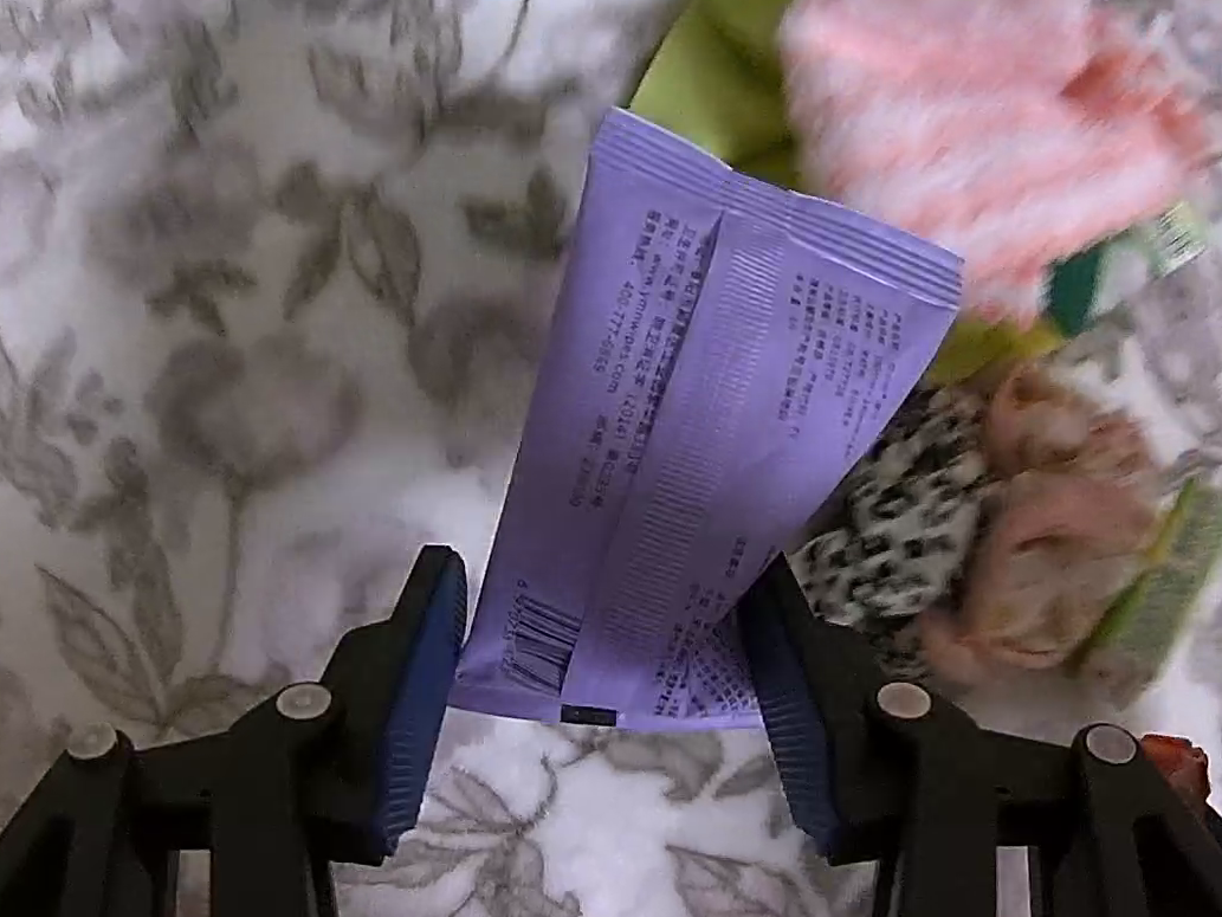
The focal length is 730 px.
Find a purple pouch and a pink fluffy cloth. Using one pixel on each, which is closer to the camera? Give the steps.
Purple pouch: pixel (738, 331), depth ≈ 9.3 cm
Pink fluffy cloth: pixel (968, 102), depth ≈ 15.5 cm
Comparison: 9.3 < 15.5
Closer to the camera: purple pouch
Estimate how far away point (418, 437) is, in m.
0.194
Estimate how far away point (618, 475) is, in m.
0.098
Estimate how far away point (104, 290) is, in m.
0.200
